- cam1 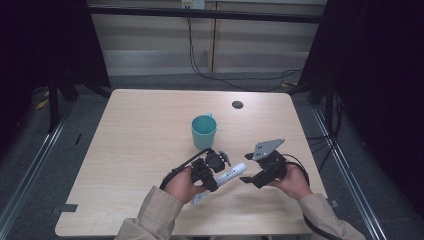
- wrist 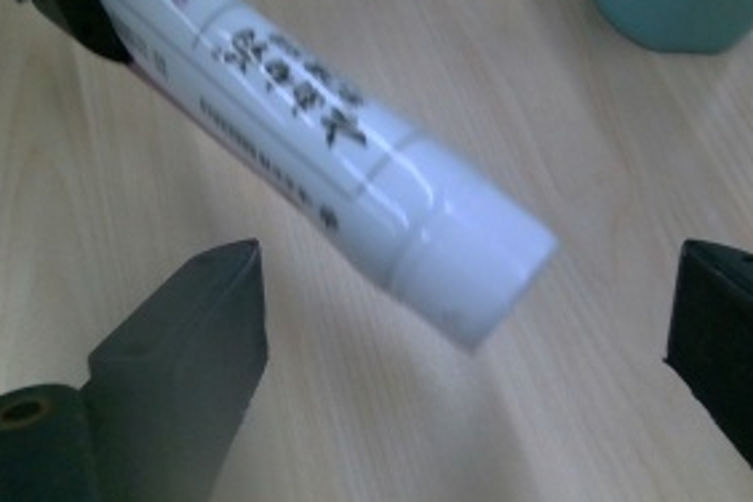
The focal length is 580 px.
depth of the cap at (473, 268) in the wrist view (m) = 0.097
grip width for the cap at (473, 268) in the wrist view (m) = 0.020
